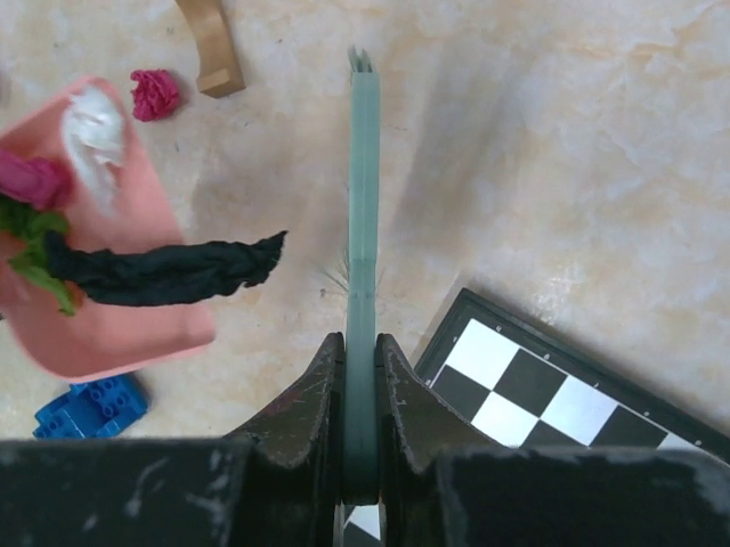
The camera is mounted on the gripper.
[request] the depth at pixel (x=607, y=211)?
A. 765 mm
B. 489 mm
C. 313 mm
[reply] C
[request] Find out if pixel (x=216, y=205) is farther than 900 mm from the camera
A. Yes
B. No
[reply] B
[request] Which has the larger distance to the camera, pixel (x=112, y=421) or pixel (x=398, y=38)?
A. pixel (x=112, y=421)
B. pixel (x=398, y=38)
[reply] A
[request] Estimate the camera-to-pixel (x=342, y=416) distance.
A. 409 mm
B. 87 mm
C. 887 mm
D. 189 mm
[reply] B
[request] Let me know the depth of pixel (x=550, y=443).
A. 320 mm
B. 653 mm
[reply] A
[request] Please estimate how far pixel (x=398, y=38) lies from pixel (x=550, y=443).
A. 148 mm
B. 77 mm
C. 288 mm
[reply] C
